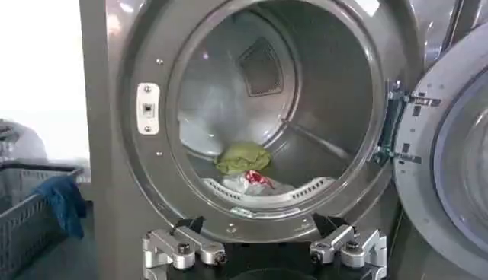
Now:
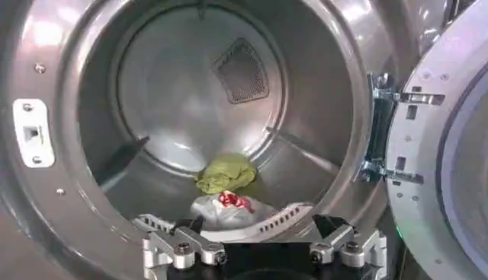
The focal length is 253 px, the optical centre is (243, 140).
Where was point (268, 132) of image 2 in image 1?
[280, 123]
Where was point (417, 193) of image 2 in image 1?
[416, 170]
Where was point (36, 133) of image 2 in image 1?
[149, 109]
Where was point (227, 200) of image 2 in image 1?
[252, 178]
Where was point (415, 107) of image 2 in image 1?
[419, 107]
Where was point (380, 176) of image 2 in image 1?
[387, 158]
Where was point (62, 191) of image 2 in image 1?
[160, 154]
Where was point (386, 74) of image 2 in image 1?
[398, 81]
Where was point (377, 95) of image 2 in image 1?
[391, 97]
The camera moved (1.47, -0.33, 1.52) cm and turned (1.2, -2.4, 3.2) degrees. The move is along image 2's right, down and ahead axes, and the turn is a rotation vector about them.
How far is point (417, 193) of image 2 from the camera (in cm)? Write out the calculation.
Same point in image 1: (416, 170)
Lens distortion: small
Corrected for the turn = (416, 170) rotated by (-1.2, 2.4, -3.2) degrees = (434, 166)
Parallax in y = 166 - 193 = -27 px
Pixels from centre = 166 - 140 = 26 px
Depth = (focal length * move down - pixels from centre * move ahead) / parallax = (253 * (-0.33) - 26 * 1.52) / (-27) = (-83.49 - 39.52) / (-27) = -123.01 / (-27) = 4.6 cm
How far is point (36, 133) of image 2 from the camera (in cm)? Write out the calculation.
Same point in image 1: (149, 109)
Lens distortion: small
Corrected for the turn = (149, 109) rotated by (-1.2, 2.4, -3.2) degrees = (160, 120)
Parallax in x = 160 - 36 = 124 px
Pixels from centre = 160 - 243 = -83 px
Depth = (focal length * move right - pixels from centre * move ahead) / parallax = (253 * 1.47 - (-83) * 1.52) / 124 = (371.91 - (-126.16)) / 124 = 498.07 / 124 = 4.0 cm
